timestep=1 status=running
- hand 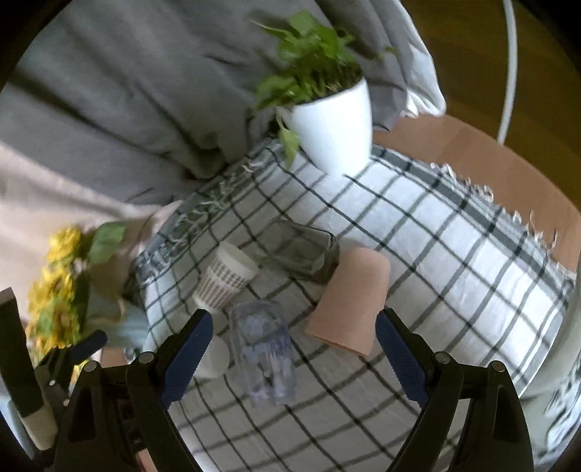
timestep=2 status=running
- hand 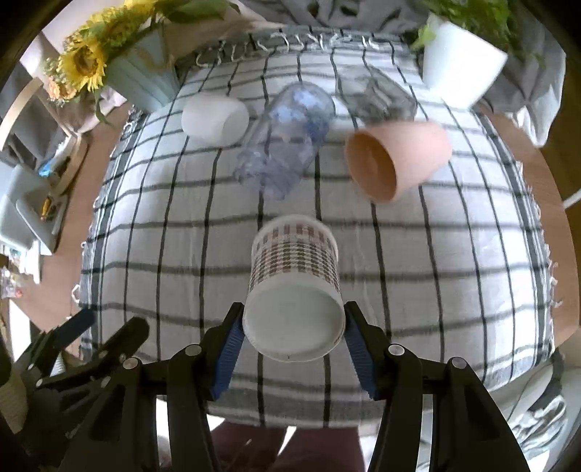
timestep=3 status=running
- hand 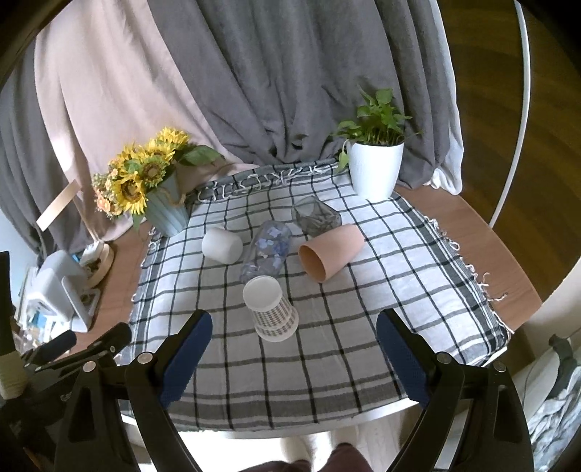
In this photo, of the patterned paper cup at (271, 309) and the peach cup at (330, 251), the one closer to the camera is the patterned paper cup.
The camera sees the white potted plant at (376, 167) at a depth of 46 centimetres.
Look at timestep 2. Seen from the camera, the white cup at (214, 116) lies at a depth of 21 centimetres.
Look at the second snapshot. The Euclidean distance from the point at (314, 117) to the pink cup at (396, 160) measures 9 centimetres.
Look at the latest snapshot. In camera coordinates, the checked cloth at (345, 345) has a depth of 31 centimetres.
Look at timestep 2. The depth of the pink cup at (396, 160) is 15 centimetres.
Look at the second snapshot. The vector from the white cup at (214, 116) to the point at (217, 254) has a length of 15 centimetres.
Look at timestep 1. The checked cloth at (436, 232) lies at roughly 26 centimetres from the camera.
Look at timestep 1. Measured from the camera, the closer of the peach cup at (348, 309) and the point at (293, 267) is the peach cup at (348, 309).
